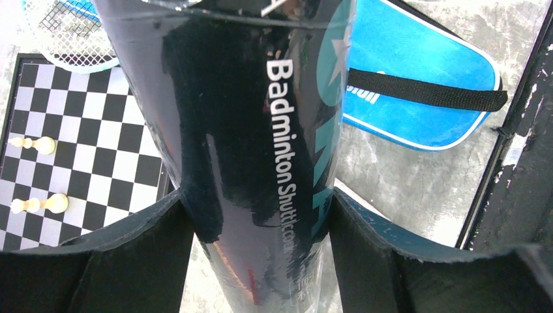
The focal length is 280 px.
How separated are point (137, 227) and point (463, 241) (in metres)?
0.27

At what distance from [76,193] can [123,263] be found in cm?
36.9

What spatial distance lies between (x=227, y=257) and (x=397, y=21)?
0.27 meters

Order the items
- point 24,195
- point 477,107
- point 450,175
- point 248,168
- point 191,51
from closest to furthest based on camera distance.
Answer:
point 191,51 → point 248,168 → point 477,107 → point 450,175 → point 24,195

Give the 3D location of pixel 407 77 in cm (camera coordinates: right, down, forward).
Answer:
(12.5, -7.7, 26.5)

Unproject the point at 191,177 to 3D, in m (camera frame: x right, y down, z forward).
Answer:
(-0.028, 0.006, 0.092)

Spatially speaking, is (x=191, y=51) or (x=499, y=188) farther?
(x=499, y=188)

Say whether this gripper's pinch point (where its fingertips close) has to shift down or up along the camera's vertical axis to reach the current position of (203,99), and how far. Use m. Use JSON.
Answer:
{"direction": "up", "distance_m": 0.032}

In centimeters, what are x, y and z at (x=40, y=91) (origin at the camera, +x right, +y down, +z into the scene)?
(-34.6, -9.8, 40.8)

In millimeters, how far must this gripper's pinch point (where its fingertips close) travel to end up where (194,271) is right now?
233

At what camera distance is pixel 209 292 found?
0.32 meters

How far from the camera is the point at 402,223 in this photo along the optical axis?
0.882 feet

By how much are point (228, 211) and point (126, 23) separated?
63mm

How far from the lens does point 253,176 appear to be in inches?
3.45

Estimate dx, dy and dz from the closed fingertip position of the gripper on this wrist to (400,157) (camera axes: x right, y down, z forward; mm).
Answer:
(128, -18, 125)

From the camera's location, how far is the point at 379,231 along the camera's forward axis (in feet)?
0.29

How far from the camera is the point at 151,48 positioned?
0.07 metres

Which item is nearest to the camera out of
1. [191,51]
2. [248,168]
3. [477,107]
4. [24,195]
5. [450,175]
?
[191,51]

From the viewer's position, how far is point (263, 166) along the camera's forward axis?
86 mm

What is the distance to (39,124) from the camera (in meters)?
0.40

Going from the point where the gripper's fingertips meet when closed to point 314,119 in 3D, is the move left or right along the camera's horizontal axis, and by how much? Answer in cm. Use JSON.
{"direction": "right", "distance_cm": 1.7}

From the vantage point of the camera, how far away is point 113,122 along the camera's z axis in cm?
36.0

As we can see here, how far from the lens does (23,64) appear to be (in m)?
0.43

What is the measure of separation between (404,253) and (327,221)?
0.215 ft

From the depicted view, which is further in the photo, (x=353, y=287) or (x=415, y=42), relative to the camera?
(x=415, y=42)

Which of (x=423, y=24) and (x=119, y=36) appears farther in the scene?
(x=423, y=24)

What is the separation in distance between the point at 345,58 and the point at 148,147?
0.31 metres
